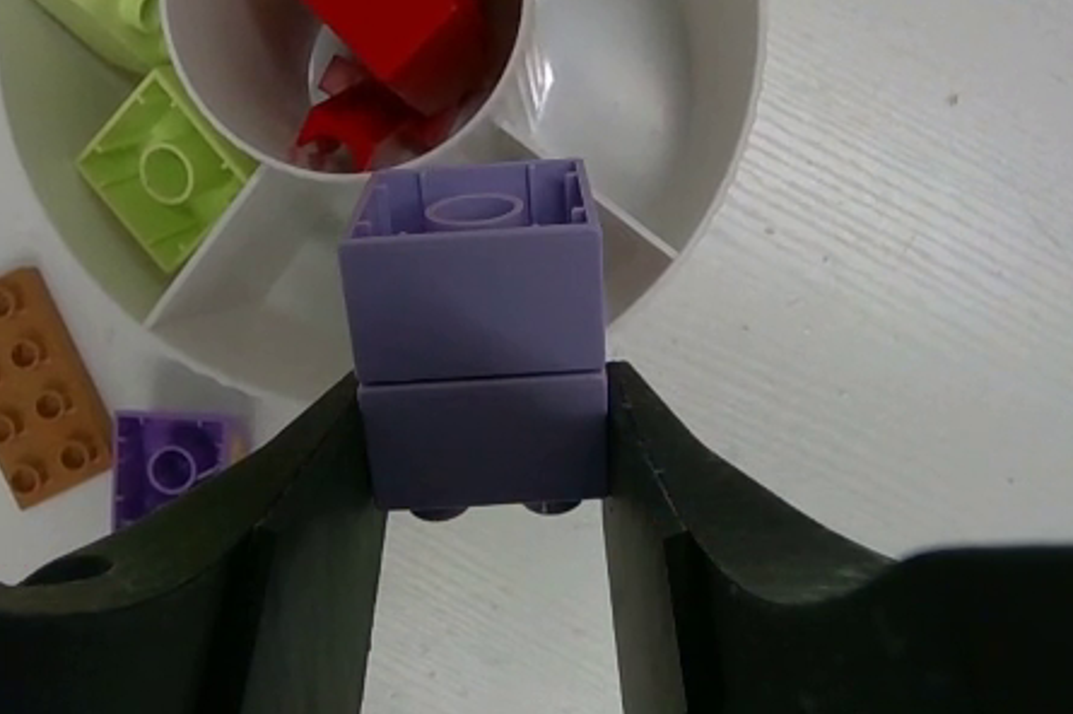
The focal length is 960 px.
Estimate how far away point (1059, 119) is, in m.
0.272
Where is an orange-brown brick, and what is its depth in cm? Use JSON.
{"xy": [8, 346], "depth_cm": 26.7}
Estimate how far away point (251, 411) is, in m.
0.278
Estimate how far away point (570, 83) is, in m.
0.272
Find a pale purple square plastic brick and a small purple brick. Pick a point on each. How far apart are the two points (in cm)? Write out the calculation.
Pale purple square plastic brick: at (468, 266), depth ≈ 11.4 cm
Small purple brick: at (512, 437), depth ≈ 12.3 cm
Gap across the image ≈ 2.3 cm
Depth gap = 12.3 − 11.4 = 0.9 cm
Straight-line distance = √(gap across the image² + depth gap²) = √(2.3² + 0.9²) = 2.5 cm
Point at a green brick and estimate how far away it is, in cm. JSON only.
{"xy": [157, 165], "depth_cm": 19.9}
